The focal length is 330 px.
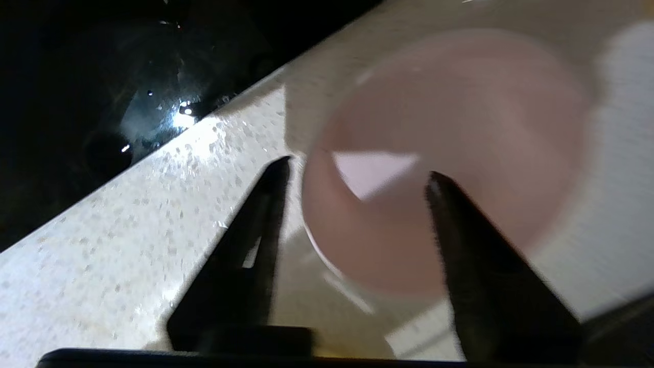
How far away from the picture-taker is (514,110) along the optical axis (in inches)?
6.76

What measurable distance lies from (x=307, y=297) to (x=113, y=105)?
16.2 cm

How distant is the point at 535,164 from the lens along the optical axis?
176mm

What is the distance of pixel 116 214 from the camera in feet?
0.619

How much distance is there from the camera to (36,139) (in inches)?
6.58

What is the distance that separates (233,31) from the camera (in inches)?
6.28

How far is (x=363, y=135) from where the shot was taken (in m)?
0.182

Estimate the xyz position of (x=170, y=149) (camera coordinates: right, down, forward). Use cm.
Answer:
(-8.4, -2.1, 17.7)

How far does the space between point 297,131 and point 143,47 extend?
0.275 feet

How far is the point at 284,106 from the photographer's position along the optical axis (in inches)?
6.85

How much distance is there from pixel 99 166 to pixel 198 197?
0.173ft

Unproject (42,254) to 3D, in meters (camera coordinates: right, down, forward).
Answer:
(-0.170, 0.040, 0.196)

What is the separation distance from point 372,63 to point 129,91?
12.4cm

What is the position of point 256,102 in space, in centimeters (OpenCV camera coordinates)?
(-3.7, -4.4, 17.2)

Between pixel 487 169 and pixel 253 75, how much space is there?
0.136 metres

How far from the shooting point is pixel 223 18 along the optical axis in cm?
15.7

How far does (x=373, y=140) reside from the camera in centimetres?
18.3

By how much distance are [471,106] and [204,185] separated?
0.498 feet
